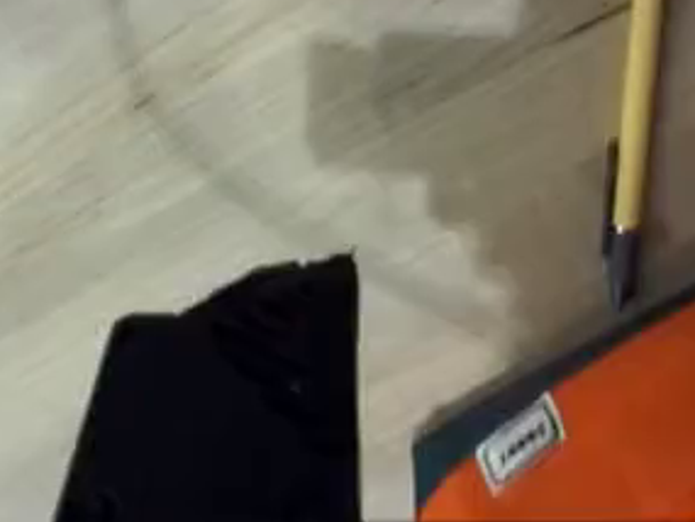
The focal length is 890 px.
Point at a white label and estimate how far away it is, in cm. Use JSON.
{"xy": [523, 440], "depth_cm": 32.3}
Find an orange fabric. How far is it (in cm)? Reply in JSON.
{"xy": [691, 413], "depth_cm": 27.7}
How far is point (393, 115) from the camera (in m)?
0.339
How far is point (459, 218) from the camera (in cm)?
34.8
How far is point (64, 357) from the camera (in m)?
0.383
